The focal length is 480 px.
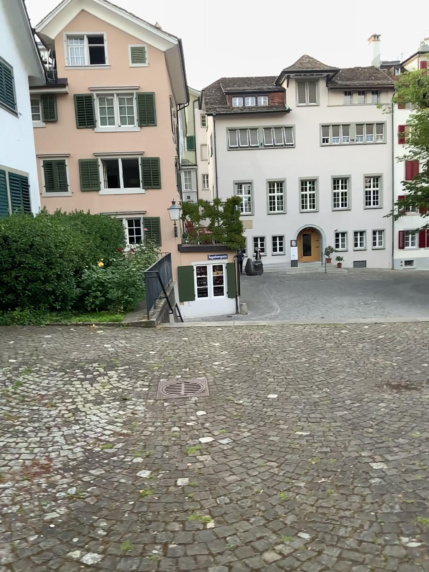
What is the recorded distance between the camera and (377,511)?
9.07ft

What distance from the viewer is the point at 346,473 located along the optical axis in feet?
10.6

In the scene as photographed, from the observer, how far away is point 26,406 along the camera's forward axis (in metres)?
4.68

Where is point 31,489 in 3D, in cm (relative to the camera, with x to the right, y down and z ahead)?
(-122, 135, 314)

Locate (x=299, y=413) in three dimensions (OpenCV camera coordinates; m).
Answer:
(0.79, 1.21, 4.47)

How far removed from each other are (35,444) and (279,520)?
2160 millimetres

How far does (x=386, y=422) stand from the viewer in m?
4.14

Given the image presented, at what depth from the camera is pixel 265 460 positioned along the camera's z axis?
138 inches

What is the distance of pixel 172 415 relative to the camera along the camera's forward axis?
4.53 metres

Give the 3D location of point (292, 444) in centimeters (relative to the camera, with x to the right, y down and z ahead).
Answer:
(61, 127, 378)

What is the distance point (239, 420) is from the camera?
4.38 m

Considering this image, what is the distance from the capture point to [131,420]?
4.41 metres

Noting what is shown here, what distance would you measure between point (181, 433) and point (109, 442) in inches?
23.7

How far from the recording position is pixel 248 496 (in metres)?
3.00
